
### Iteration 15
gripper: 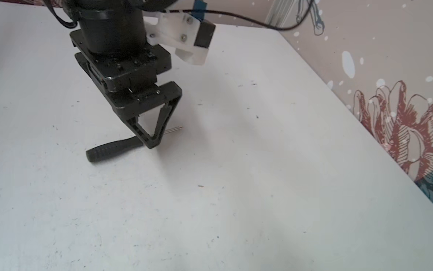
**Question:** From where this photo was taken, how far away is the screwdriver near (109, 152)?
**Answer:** approx. 0.302 metres


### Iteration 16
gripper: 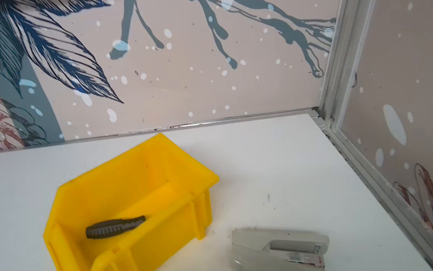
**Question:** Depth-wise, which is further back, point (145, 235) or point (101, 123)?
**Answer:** point (101, 123)

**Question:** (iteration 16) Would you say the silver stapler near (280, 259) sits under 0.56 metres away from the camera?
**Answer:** yes

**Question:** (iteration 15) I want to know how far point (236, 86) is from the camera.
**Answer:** approx. 0.510 metres

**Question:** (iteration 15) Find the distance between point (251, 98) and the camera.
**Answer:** approx. 0.500 metres

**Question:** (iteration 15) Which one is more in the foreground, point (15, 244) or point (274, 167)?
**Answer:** point (15, 244)

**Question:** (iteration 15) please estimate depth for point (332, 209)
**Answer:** approx. 0.376 metres

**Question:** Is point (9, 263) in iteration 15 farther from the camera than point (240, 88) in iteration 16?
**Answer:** no

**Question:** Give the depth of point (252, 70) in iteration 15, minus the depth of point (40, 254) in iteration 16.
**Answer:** 0.286 metres

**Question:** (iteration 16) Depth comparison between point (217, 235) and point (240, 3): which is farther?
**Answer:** point (240, 3)

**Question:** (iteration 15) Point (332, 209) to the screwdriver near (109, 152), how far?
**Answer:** approx. 0.329 metres

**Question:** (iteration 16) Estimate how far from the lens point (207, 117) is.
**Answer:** approx. 0.538 metres

